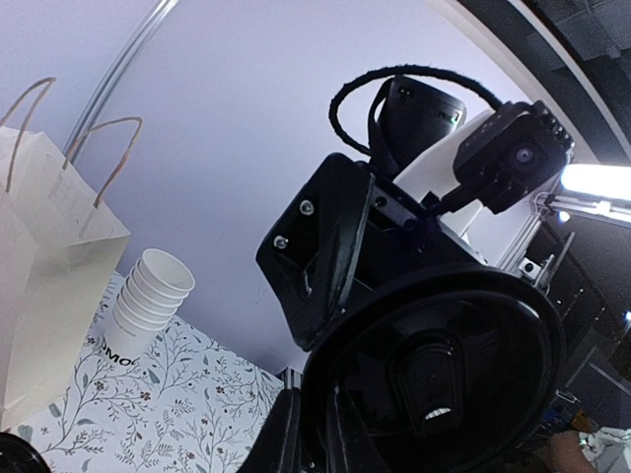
Estimate the real-world distance between the spot at pixel (x=57, y=255) and the spot at pixel (x=123, y=71).
Answer: Just about 62.8 cm.
Estimate the real-world distance between the spot at pixel (x=215, y=37) and the lid located at (x=443, y=373).
Answer: Just about 76.5 cm.
Estimate the real-world distance between the spot at pixel (x=196, y=451) and the spot at pixel (x=247, y=402).
Answer: Just about 18.7 cm.
Estimate the real-world distance between the spot at pixel (x=183, y=191) and the spot at pixel (x=92, y=283).
Answer: Just about 46.4 cm.
How far does the camera sit from the lid located at (x=443, y=373)?
Answer: 9.1 cm, roughly.
I'm trying to tell which is farther from the camera, the spot at pixel (x=196, y=451) or the spot at pixel (x=183, y=191).
Answer: It would be the spot at pixel (x=183, y=191).
